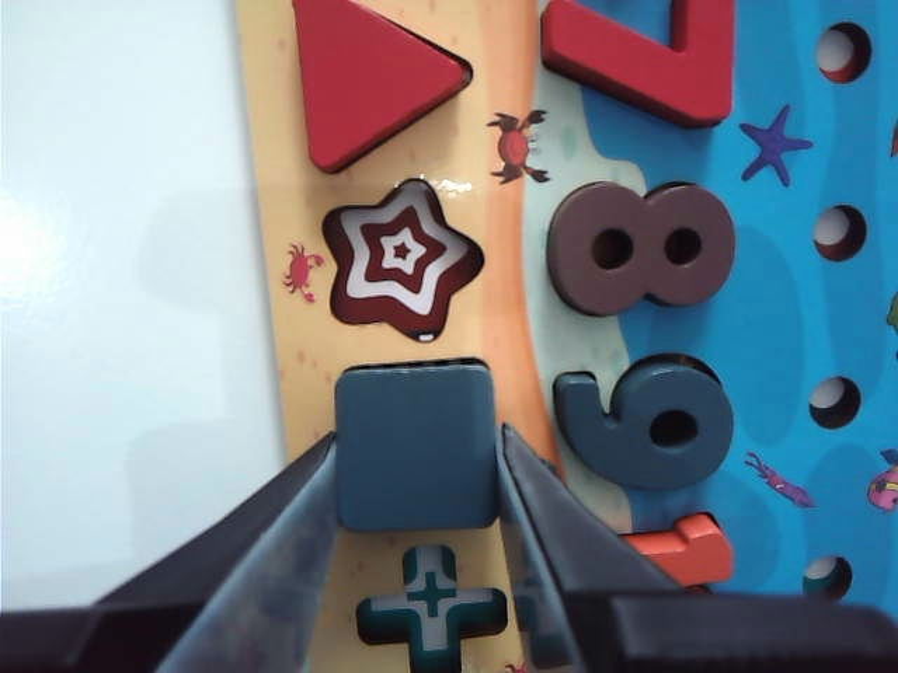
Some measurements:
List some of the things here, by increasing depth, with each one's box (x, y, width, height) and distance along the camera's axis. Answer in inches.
red triangle block: [293, 0, 178, 172]; 4.9 in
red triangle block: [542, 0, 193, 126]; 5.0 in
brown number eight: [547, 182, 188, 133]; 5.3 in
colorful wooden puzzle board: [237, 0, 661, 672]; 5.7 in

